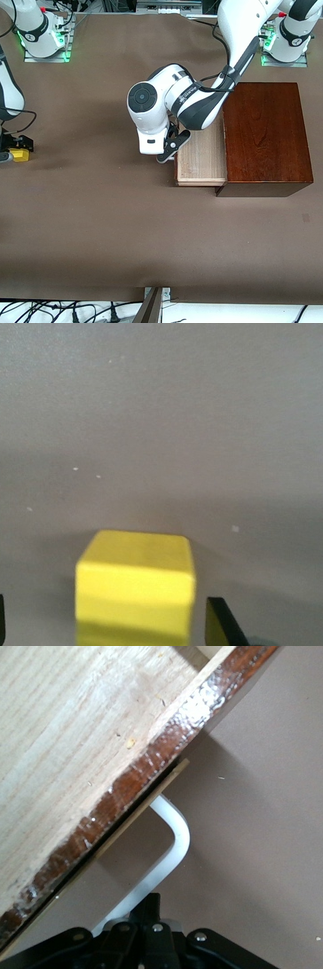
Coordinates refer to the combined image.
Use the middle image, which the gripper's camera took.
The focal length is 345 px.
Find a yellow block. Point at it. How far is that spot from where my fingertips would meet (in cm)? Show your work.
Where the fingertips would meet: at (108, 605), depth: about 16.4 cm
Yellow block: at (137, 602), depth: about 14.1 cm
Ahead = object depth - fingertip depth = 14.1 - 16.4 = -2.3 cm
Right of the fingertips: about 1.3 cm
Down from the fingertips: about -1.0 cm
Straight-line distance = sqrt(ahead^2 + right^2 + down^2) = sqrt((-2.3)^2 + 1.3^2 + (-1.0)^2) = 2.8 cm
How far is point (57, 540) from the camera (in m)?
0.191
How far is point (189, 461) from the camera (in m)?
0.177
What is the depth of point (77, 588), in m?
0.144
